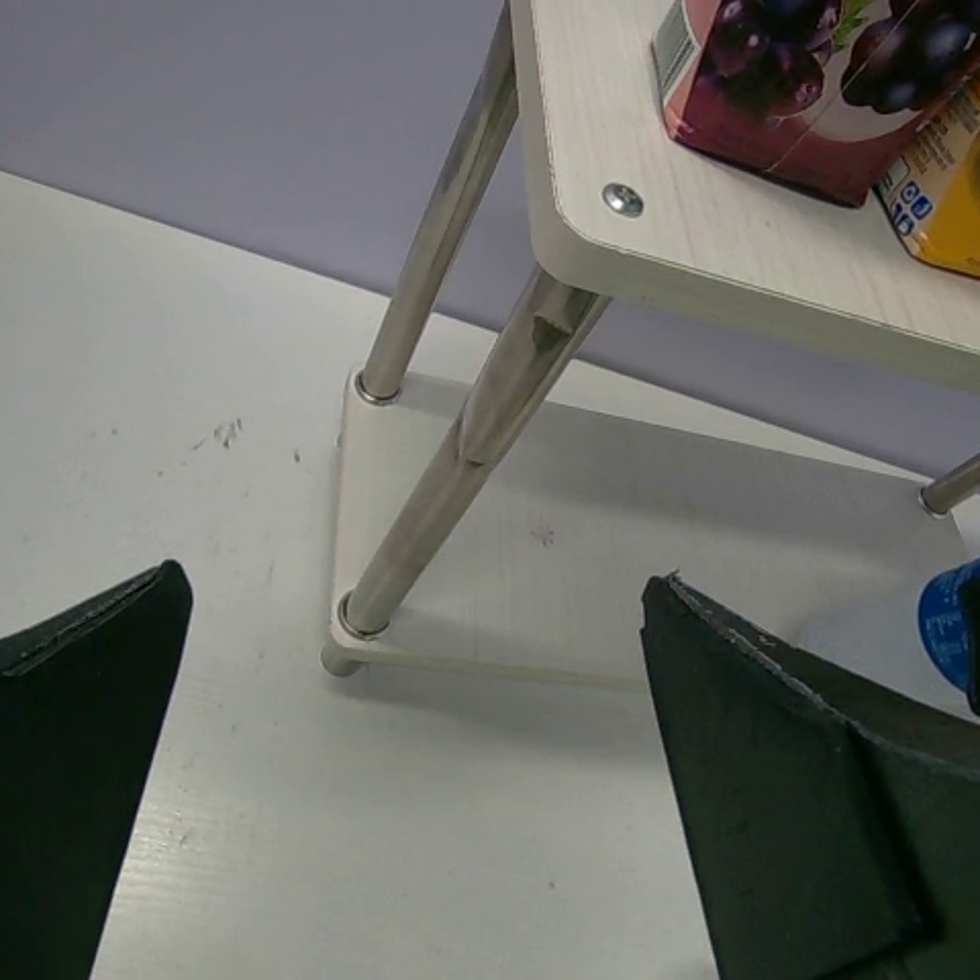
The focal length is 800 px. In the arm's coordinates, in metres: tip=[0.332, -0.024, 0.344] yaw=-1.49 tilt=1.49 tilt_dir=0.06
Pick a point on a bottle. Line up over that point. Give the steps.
Bottle: pixel (903, 642)
Going straight down, the gripper lands at: (221, 872)
Error right in the image ≈ 0.332 m
Error up in the image ≈ 0.115 m
Image right, in the arm's axes = (cos(yaw), sin(yaw)) = (cos(-1.49), sin(-1.49)) = (0.081, -0.997)
Image up, in the arm's axes = (-sin(yaw), cos(yaw)) = (0.997, 0.081)
Move = error right · image right + error up · image up = 0.332 · (0.081, -0.997) + 0.115 · (0.997, 0.081) = (0.142, -0.322) m
Goal = tip + move = (0.332, -0.024) + (0.142, -0.322) = (0.474, -0.346) m
Length of the move = √(0.142² + (-0.322)²) = 0.352 m
Lined up to begin with (within 0.02 m)? 0.352 ≥ 0.02, so no
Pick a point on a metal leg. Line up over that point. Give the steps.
Metal leg: pixel (495, 103)
Going straight down, the gripper lands at: (221, 872)
Error right in the image ≈ 0.041 m
Error up in the image ≈ 0.267 m
Image right, in the arm's axes = (cos(yaw), sin(yaw)) = (cos(-1.49), sin(-1.49)) = (0.081, -0.997)
Image up, in the arm's axes = (-sin(yaw), cos(yaw)) = (0.997, 0.081)
Move = error right · image right + error up · image up = 0.041 · (0.081, -0.997) + 0.267 · (0.997, 0.081) = (0.270, -0.019) m
Goal = tip + move = (0.332, -0.024) + (0.270, -0.019) = (0.602, -0.043) m
Length of the move = √(0.270² + (-0.019)²) = 0.271 m
Lined up to begin with (within 0.02 m)? 0.271 ≥ 0.02, so no
